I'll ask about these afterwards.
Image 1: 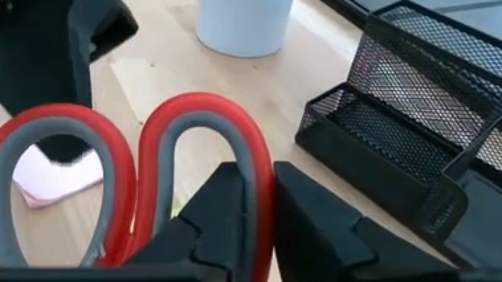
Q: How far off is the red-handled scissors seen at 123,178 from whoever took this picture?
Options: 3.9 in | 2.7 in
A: 3.9 in
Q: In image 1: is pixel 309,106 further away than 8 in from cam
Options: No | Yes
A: Yes
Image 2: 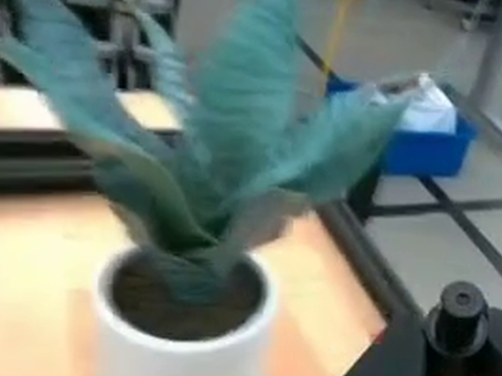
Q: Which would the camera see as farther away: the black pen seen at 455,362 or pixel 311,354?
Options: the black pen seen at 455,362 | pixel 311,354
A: pixel 311,354
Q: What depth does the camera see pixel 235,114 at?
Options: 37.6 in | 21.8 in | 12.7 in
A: 12.7 in
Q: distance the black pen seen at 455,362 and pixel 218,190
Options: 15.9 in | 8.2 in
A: 8.2 in
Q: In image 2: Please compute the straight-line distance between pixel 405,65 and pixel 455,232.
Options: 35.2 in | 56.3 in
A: 56.3 in
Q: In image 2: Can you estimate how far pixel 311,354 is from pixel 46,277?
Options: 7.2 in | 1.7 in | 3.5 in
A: 7.2 in
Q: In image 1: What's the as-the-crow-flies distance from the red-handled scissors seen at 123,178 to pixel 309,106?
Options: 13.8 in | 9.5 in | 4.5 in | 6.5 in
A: 9.5 in
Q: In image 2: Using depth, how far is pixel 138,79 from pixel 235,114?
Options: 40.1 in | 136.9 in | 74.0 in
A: 74.0 in
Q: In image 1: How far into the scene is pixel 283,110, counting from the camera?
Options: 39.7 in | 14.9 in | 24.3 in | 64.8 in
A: 14.9 in
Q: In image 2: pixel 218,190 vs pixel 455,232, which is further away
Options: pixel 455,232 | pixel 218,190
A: pixel 455,232
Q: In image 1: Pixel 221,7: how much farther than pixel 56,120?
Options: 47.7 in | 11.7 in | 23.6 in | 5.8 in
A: 11.7 in
